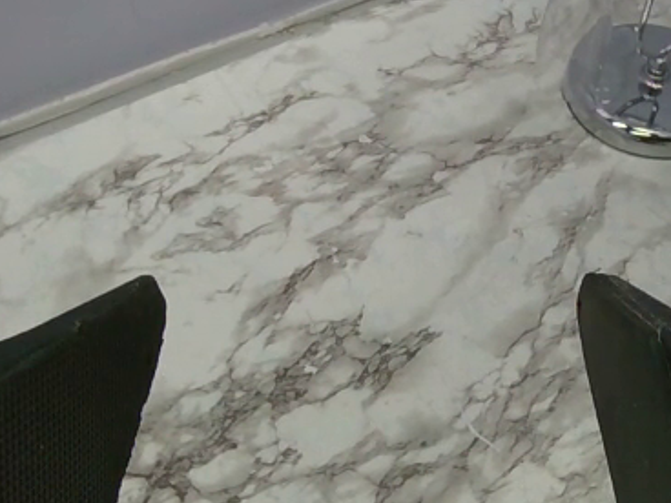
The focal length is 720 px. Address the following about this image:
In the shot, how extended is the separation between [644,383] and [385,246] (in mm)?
428

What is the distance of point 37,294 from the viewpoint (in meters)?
0.541

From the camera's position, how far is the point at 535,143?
57.6 centimetres

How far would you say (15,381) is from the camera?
9.7 cm

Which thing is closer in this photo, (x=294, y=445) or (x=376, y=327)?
(x=294, y=445)

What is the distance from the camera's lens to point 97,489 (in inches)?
4.82

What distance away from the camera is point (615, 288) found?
12.6 cm

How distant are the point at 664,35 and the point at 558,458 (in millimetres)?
383

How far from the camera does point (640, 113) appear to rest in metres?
0.559

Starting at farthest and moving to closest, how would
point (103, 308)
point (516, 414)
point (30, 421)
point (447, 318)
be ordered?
point (447, 318) → point (516, 414) → point (103, 308) → point (30, 421)

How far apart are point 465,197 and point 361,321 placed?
5.20 inches

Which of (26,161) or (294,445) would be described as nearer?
(294,445)

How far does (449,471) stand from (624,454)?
0.342 m

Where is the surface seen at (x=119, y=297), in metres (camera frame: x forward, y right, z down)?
(0.132, -0.038, 0.008)

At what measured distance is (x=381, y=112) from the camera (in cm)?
60.8

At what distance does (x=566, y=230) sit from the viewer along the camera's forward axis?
529 millimetres

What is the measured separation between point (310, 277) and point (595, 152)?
0.253m

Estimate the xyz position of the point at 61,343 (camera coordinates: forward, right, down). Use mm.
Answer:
(109, -40, 13)

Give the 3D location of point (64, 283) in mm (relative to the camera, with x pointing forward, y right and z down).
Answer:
(545, -196, 22)

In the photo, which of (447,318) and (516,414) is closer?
(516,414)

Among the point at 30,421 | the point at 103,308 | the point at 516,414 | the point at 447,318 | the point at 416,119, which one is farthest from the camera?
the point at 416,119

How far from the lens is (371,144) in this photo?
590mm

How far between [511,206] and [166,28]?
1.146 feet
